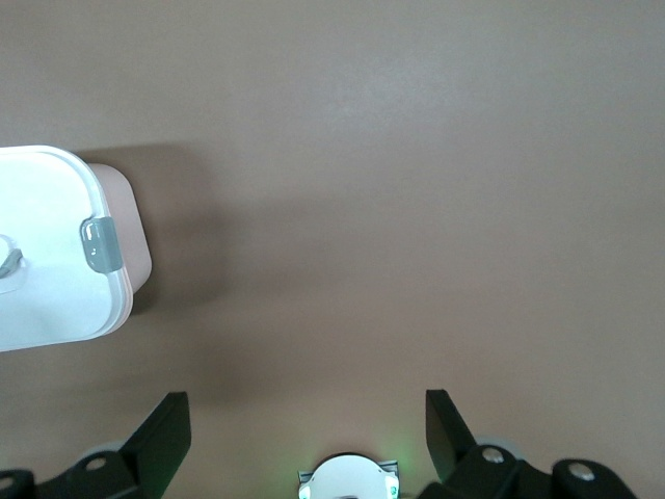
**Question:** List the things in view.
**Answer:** Lidded white container, black gripper fingers, white rounded device, plain grey-beige surface

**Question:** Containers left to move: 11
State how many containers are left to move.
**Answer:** 11 containers

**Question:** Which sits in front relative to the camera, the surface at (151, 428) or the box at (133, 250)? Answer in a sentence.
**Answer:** Looking at the surface at (151, 428) and the box at (133, 250), what sits nearer the lens is the surface at (151, 428).

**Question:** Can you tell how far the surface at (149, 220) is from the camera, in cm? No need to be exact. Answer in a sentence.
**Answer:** Looking through the camera, the surface at (149, 220) is about 61 cm away.

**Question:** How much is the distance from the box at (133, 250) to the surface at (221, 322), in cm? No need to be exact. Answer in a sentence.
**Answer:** The distance separating the box at (133, 250) and the surface at (221, 322) is roughly 18 cm.

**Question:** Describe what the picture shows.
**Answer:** A white lidded container with a grey clip sits at the left on a plain grey-beige surface, with black gripper fingers and a white rounded device along the bottom edge.

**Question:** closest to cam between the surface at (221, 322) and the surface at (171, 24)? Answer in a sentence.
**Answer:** Between the surface at (221, 322) and the surface at (171, 24), the one more in the foreground is the surface at (171, 24).

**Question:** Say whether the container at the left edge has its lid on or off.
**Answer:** The container's lid is on.

